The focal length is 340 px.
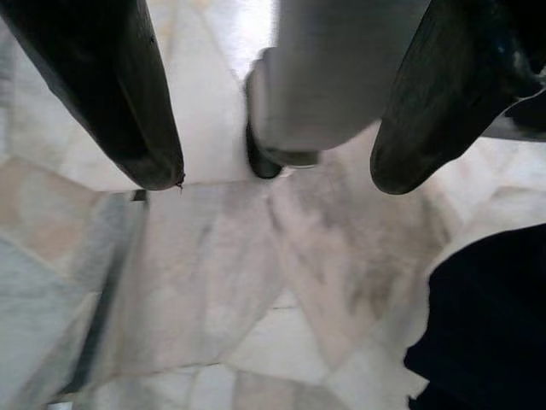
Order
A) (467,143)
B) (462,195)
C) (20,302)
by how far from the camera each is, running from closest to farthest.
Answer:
1. (467,143)
2. (20,302)
3. (462,195)

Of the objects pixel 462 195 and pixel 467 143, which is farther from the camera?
pixel 462 195

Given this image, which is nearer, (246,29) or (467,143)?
(467,143)

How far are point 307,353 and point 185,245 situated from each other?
28.1 centimetres

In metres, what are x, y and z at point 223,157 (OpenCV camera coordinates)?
(-0.085, -0.091, 0.578)

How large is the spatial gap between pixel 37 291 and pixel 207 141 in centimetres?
35.6

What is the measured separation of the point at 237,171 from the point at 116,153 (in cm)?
51.0

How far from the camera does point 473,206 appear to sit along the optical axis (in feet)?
2.098

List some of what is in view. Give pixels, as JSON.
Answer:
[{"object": "pale blurred post", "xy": [332, 76]}]

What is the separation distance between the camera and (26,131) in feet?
1.757

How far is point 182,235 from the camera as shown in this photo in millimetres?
565

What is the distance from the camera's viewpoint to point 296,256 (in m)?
0.595

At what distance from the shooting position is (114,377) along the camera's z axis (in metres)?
0.537

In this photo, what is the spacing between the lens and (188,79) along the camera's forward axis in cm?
56.7

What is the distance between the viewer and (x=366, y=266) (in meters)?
0.609

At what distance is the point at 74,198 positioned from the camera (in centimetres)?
53.9

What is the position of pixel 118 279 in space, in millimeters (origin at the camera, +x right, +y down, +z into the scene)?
(-248, 108, 542)

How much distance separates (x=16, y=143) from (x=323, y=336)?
59.5cm
